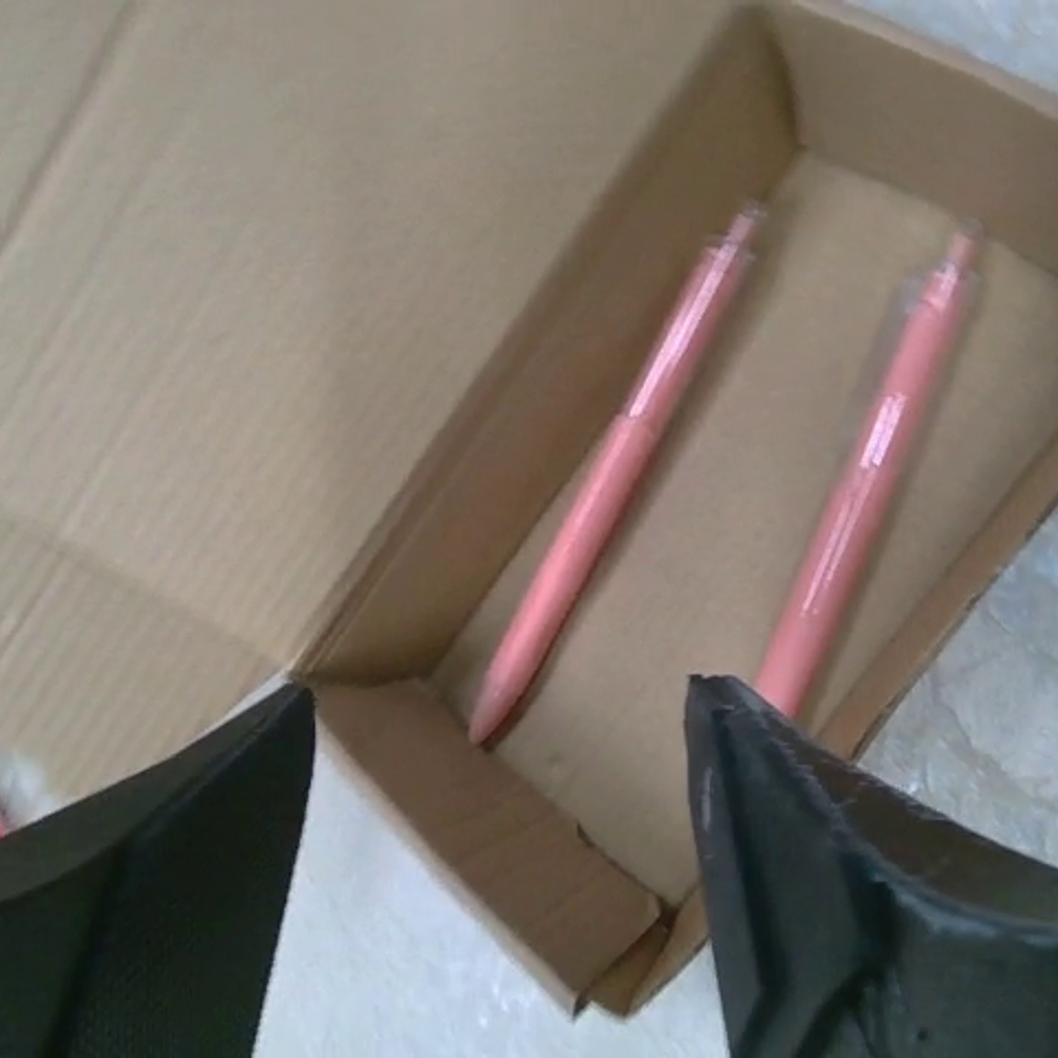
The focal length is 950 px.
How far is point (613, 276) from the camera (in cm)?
20.9
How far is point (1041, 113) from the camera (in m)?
0.162
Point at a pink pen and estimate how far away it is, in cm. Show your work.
Location: (629, 441)
Endpoints: (473, 742), (755, 205)
Size in pixels = √((755 − 473)² + (742 − 205)²) = 607 px
True size ≈ 14.8 cm
Distance = focal length × true size / size in pixels = 950 × 14.8 / 607 = 23.2 cm
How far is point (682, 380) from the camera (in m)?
0.226
